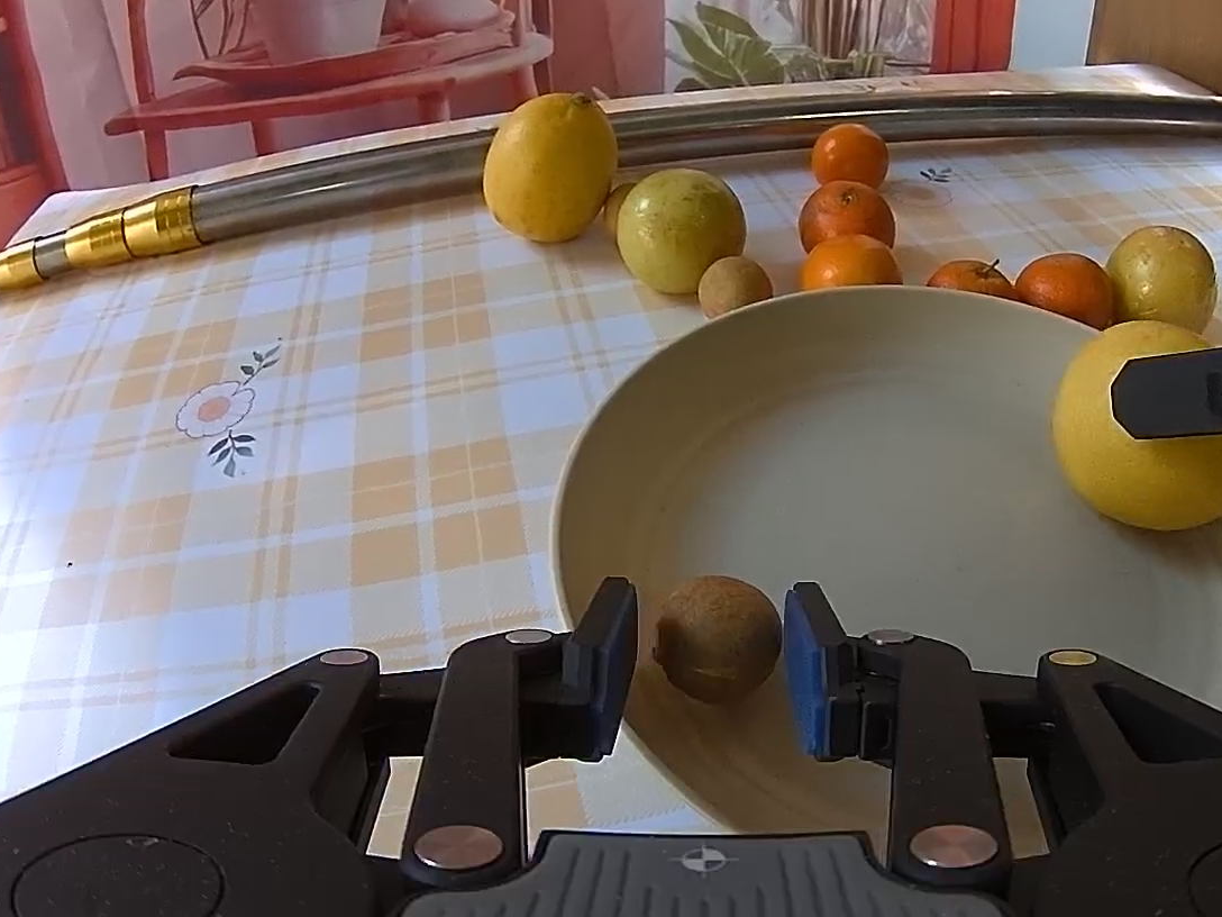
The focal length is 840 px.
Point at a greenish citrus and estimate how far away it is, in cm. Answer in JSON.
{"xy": [680, 228], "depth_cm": 29.4}
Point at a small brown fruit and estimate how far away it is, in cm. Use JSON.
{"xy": [719, 638], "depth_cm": 14.4}
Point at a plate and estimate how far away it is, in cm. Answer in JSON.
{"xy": [835, 417], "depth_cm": 25.2}
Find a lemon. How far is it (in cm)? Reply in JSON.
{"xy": [550, 166], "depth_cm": 31.5}
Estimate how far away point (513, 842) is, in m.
0.06
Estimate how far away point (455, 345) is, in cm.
29.2
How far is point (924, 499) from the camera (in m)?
0.23
